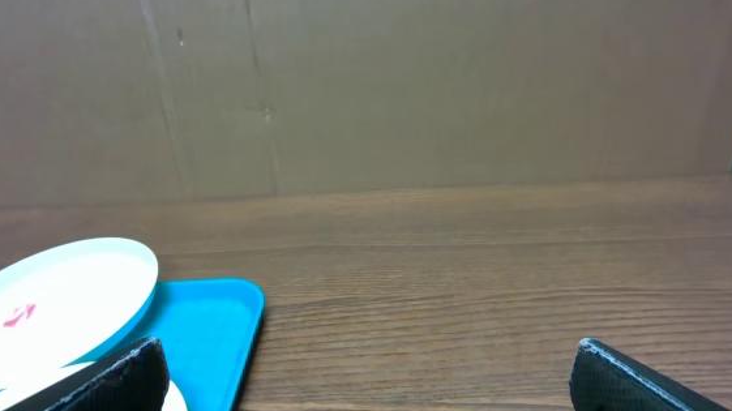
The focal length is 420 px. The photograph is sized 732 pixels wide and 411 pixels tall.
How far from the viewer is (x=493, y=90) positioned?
563mm

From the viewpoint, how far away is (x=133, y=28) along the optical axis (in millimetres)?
557

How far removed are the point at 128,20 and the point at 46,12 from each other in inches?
4.33

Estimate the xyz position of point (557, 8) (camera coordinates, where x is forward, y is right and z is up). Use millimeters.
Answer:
(516, 236, 242)

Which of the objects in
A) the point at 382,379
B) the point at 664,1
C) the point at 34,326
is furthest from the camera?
the point at 664,1

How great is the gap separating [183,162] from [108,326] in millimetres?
315

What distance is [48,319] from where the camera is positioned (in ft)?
1.29

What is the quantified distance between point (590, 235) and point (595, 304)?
0.413 ft

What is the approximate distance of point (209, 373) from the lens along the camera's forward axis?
0.33m

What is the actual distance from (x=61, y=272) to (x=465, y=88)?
523mm

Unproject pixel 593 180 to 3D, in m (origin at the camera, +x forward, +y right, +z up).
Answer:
(0.603, 0.325, 0.035)

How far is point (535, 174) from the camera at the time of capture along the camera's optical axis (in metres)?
0.61

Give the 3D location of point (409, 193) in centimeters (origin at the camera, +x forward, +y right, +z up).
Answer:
(60.9, 6.2, 1.7)

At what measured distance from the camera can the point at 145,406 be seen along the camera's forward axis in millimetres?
87

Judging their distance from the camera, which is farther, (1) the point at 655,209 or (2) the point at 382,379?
(1) the point at 655,209

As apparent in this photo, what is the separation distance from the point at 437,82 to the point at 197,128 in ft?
1.14

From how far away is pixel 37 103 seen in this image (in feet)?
2.00

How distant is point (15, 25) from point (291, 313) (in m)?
0.56

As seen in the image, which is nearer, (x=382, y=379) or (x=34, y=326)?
(x=382, y=379)

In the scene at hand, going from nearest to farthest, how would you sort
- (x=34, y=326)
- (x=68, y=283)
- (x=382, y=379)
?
(x=382, y=379) → (x=34, y=326) → (x=68, y=283)

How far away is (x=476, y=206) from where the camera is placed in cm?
55.8

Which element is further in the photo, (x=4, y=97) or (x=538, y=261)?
(x=4, y=97)

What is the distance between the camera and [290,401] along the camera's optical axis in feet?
1.00
